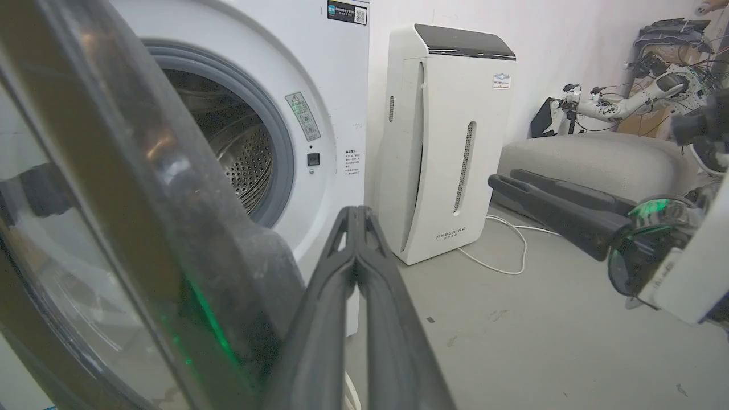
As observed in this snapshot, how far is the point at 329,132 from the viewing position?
471 millimetres

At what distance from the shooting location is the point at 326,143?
1.576ft

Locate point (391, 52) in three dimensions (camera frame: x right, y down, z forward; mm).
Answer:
(95, -447, 842)

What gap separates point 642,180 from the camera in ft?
3.082

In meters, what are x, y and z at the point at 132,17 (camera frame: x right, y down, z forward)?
(-0.265, -0.212, 0.310)

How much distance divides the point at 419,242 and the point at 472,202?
0.244 m

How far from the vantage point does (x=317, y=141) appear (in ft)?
1.549

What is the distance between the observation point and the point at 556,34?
134.5 centimetres

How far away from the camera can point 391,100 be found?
0.881m

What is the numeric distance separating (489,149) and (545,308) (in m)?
0.519

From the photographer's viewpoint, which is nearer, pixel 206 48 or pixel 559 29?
pixel 206 48

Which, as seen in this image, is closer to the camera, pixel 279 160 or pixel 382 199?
pixel 279 160

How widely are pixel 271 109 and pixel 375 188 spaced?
792mm

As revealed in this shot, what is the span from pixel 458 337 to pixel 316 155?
1.951 feet

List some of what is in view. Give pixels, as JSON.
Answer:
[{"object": "door", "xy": [125, 238]}]

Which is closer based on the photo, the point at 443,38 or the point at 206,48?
the point at 206,48

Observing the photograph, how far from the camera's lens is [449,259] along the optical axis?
1.026 m

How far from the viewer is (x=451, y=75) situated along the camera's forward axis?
2.456 ft
